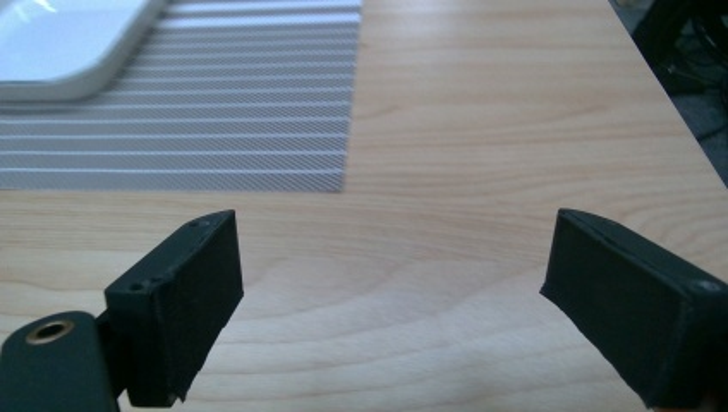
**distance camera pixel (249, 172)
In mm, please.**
Close to 190 millimetres.

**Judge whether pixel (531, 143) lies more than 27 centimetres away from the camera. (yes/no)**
no

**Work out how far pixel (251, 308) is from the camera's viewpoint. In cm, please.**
Somewhere near 15.0 centimetres.

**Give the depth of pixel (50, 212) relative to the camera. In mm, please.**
183 millimetres from the camera.

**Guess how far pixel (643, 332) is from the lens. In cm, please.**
It's about 6.5 centimetres away.

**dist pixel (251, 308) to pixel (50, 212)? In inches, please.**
It comes to 4.8 inches.

